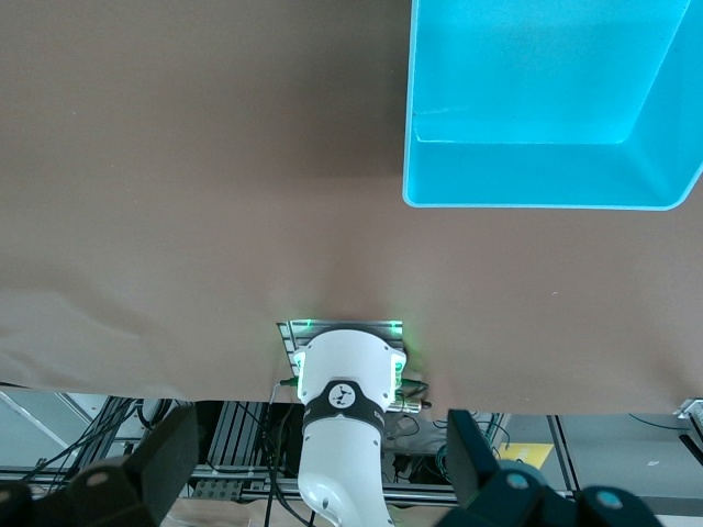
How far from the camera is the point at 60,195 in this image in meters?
0.52

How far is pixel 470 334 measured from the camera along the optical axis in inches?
26.22

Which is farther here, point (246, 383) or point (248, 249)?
point (246, 383)

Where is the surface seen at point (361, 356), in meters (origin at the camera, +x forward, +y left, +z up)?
(0.642, -0.012, -0.137)

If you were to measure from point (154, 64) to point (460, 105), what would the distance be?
30.0 centimetres

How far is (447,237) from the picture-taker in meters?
0.53

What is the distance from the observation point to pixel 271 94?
0.42 m

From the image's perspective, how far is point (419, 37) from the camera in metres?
0.38

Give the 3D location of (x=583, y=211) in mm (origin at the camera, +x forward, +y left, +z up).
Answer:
(494, -268, 63)

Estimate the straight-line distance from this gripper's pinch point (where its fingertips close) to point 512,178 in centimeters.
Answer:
31.7

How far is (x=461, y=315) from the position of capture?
2.084 ft

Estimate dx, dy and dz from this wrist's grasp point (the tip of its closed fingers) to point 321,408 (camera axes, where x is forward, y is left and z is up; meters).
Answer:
(0.418, 0.034, -0.137)

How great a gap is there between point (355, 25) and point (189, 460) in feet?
1.19

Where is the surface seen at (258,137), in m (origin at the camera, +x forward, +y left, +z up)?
(0.453, 0.102, 0.136)

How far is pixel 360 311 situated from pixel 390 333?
7.1 cm

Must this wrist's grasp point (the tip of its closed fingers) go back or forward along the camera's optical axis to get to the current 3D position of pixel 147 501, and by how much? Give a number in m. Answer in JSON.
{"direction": "back", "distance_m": 0.050}

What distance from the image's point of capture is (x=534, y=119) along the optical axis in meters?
0.42

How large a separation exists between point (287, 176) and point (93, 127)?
0.698 feet

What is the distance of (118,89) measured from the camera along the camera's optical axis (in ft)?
1.39

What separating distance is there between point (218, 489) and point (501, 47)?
5.099 ft

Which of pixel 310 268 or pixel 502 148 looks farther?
pixel 310 268

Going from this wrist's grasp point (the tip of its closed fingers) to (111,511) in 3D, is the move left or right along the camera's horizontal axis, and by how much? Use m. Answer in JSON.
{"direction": "left", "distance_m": 0.044}

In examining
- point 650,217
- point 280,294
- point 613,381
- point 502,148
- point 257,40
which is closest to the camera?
point 257,40

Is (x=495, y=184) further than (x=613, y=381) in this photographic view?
No

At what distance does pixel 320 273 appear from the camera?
23.25 inches

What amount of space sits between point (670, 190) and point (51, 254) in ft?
2.43

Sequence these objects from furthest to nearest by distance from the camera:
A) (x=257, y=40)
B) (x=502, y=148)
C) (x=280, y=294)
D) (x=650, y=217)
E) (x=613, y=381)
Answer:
(x=613, y=381), (x=280, y=294), (x=650, y=217), (x=502, y=148), (x=257, y=40)
